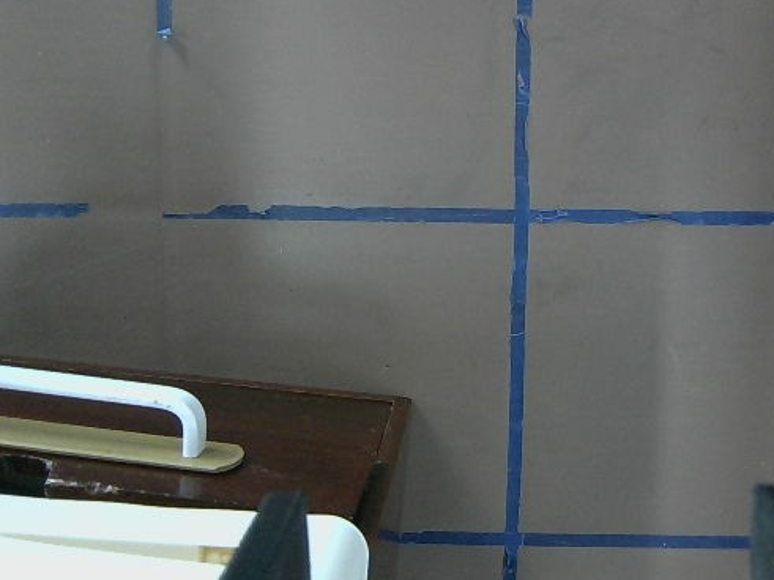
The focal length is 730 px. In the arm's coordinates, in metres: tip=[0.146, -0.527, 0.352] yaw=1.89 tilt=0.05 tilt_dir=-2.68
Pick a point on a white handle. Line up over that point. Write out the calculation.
White handle: at (180, 402)
Where the gripper would land: (492, 292)
Error right in the picture ~ -0.155 m
Error up in the picture ~ -0.030 m
Picture right, in the arm's axes = (cos(yaw), sin(yaw)) = (cos(1.89), sin(1.89)) = (-0.314, 0.949)
Picture up, in the arm's axes = (-sin(yaw), cos(yaw)) = (-0.949, -0.314)
Move = error right * picture right + error up * picture up = -0.155 * (-0.314, 0.949) + (-0.030) * (-0.949, -0.314) = (0.077, -0.138) m
New position = tip + move = (0.146, -0.527) + (0.077, -0.138) = (0.223, -0.665) m
Distance to move = sqrt(0.077**2 + (-0.138)**2) = 0.158 m
Already lined up (within 0.02 m)? 0.158 >= 0.02, so no
